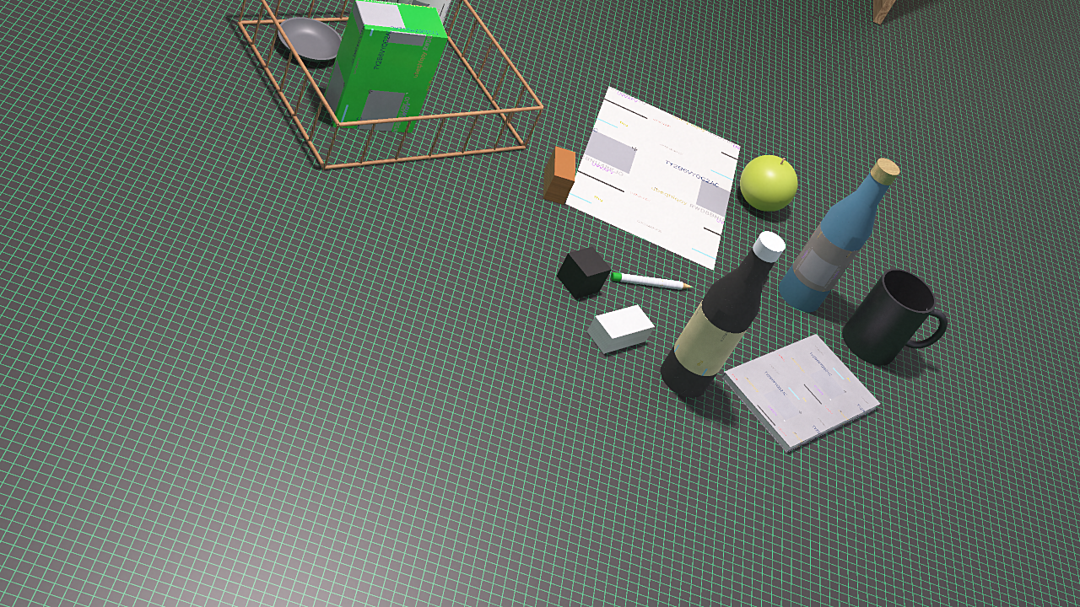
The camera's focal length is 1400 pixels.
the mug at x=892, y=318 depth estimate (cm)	174
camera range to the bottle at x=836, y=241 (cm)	173
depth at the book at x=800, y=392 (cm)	169
